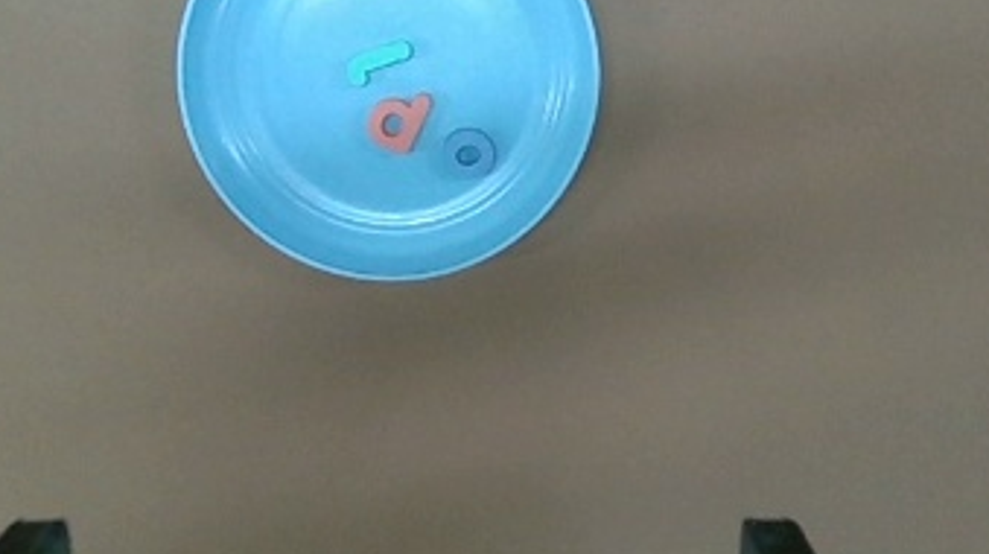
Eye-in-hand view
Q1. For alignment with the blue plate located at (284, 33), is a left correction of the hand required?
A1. Yes.

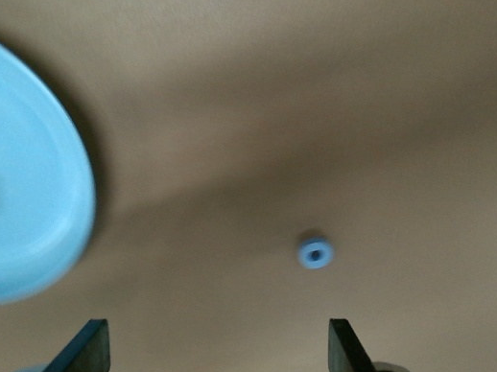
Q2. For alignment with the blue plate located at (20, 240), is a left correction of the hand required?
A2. Yes.

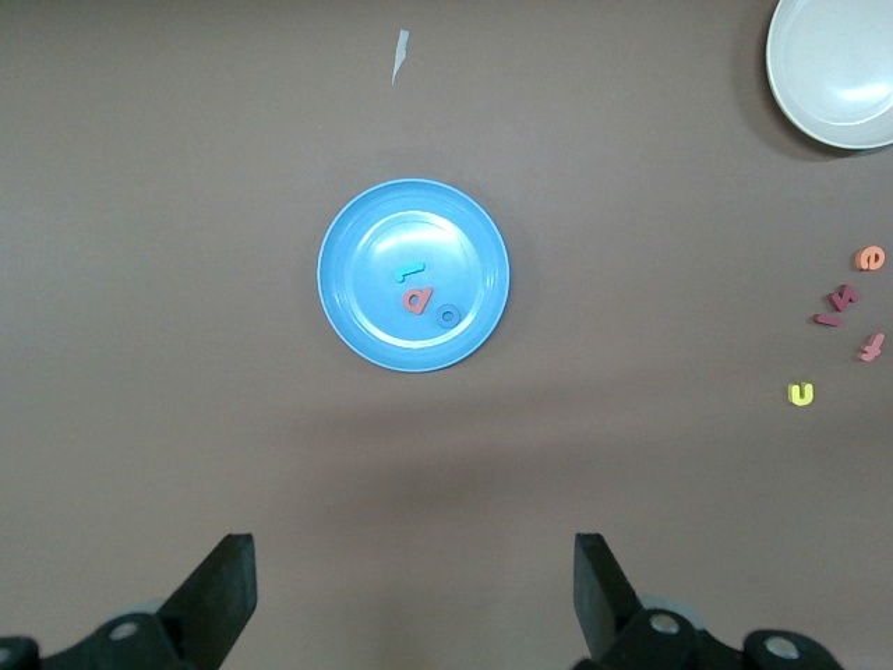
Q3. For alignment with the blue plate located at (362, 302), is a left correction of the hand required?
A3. Yes.

